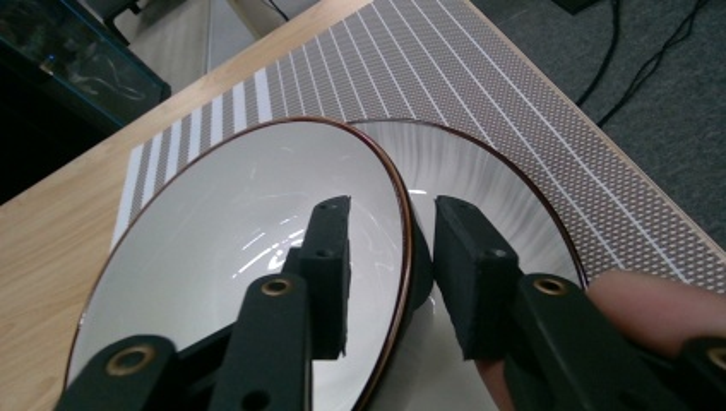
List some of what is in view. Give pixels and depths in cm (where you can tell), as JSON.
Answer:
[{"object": "plate", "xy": [497, 197], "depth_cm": 13.9}, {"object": "small bowl", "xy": [249, 257]}, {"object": "mat", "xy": [478, 77], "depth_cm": 20.4}]

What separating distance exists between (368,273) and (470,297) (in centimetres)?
8.5

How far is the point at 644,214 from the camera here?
0.135 m

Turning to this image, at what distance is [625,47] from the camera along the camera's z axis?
3.146 feet

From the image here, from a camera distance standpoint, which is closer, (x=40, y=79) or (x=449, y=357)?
(x=449, y=357)

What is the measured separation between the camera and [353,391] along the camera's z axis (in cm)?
14.1

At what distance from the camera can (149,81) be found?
69.42 inches

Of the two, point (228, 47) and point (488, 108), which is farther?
point (228, 47)

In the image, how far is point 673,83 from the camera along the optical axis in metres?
0.857

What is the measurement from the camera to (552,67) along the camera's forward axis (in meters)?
1.036

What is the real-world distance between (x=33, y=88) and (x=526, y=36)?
151.2 centimetres

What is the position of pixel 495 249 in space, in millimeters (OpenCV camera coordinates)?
(26, 9, 74)

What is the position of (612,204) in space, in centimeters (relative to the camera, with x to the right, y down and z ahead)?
(9.5, 0.0, 14.1)

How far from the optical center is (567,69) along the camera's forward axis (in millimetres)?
1007

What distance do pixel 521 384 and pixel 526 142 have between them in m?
0.130

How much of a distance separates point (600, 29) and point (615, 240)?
116.3cm

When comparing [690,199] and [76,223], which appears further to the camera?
[690,199]

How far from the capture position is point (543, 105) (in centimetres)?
17.7
